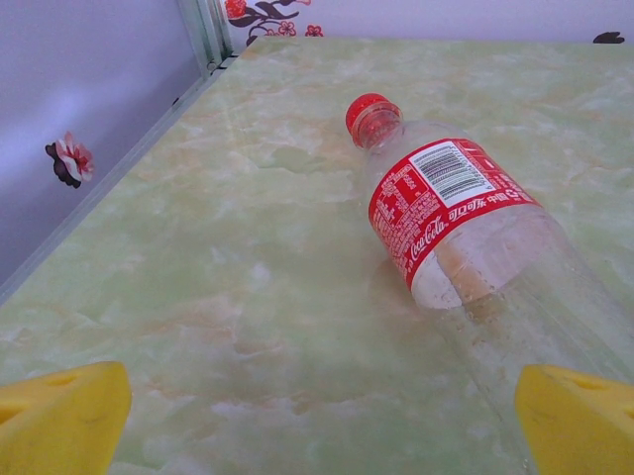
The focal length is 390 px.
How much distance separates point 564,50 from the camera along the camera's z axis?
344 millimetres

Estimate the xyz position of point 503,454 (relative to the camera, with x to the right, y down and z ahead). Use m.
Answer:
(0.068, 0.079, 0.140)

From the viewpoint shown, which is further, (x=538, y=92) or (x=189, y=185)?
(x=538, y=92)

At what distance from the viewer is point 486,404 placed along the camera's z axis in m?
0.15

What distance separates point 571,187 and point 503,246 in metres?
0.13

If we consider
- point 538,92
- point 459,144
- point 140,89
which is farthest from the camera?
point 140,89

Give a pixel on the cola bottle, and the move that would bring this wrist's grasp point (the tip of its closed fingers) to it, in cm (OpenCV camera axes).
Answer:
(466, 237), offset (5.3, -2.9, 4.7)

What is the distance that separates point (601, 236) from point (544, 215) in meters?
0.09

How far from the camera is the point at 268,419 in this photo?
15.7 cm

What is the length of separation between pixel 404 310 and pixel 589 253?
0.333ft

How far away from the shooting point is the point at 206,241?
0.743 ft

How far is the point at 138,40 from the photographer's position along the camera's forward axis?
1.203 ft

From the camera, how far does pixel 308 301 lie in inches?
7.58

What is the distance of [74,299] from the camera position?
8.16 inches

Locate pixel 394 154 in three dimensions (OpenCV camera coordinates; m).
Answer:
(0.036, -0.038, 0.181)

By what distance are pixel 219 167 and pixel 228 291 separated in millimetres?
108

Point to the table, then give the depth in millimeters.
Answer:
(198,247), 224 millimeters

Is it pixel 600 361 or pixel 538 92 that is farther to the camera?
pixel 538 92

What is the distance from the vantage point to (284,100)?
13.02 inches
